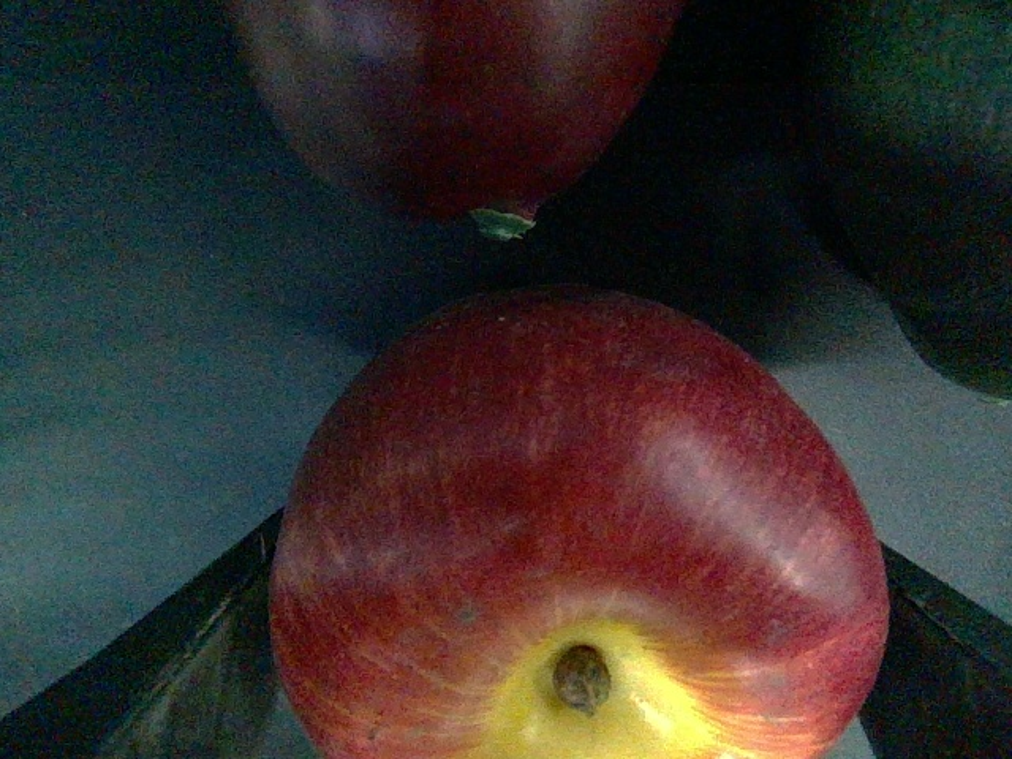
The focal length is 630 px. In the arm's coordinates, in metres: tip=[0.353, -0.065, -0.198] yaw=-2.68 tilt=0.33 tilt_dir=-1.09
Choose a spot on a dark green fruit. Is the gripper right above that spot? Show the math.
Dark green fruit: at (933, 174)
Going straight down, the gripper lands at: (555, 528)
Gap right in the image ≈ 0.042 m
Gap up in the image ≈ 0.053 m
Image right, in the arm's axes = (cos(yaw), sin(yaw)) = (cos(-2.68), sin(-2.68)) = (-0.895, -0.445)
Image up, in the arm's axes = (-sin(yaw), cos(yaw)) = (0.445, -0.895)
Move = gap right × image right + gap up × image up = 0.042 × (-0.895, -0.445) + 0.053 × (0.445, -0.895) = (-0.014, -0.066) m
Target = tip + move = (0.353, -0.065) + (-0.014, -0.066) = (0.339, -0.131) m
Length of the move = √((-0.014)² + (-0.066)²) = 0.067 m
Lined up (within 0.02 m)? 0.067 ≥ 0.02, so no
